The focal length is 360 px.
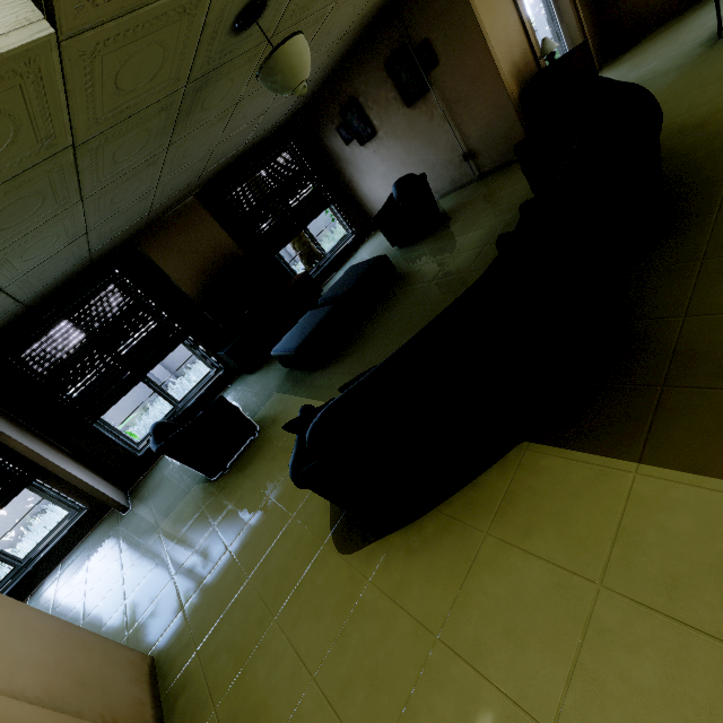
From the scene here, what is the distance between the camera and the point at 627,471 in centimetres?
159

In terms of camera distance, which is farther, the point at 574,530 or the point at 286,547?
the point at 286,547

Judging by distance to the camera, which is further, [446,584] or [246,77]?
[246,77]

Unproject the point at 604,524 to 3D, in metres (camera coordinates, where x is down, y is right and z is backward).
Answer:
(0.68, 1.01, -1.50)

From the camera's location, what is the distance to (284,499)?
9.96ft

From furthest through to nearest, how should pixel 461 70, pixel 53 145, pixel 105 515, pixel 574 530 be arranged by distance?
pixel 105 515 > pixel 461 70 > pixel 53 145 > pixel 574 530

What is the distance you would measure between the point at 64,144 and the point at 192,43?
1.07 meters

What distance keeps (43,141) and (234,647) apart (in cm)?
327

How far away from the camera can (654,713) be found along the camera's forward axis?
1.08 meters

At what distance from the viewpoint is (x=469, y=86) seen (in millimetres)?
5352

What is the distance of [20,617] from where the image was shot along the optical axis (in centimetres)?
211

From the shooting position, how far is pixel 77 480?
4891 millimetres

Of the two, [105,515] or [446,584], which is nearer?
[446,584]

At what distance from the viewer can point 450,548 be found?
6.02 feet

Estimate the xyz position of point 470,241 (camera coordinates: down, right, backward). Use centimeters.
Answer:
(-152, 138, -458)

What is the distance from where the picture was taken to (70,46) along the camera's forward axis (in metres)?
1.70

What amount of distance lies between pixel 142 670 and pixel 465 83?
747 centimetres

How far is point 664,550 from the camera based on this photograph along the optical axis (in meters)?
1.33

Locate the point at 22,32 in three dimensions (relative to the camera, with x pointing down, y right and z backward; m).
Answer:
(-1.37, -1.42, -1.51)

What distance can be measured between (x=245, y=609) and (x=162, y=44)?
11.8ft

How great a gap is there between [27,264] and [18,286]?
546mm

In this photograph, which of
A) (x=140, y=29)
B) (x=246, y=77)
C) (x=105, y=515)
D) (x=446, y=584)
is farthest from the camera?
(x=105, y=515)

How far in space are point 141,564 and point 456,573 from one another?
3.61 m
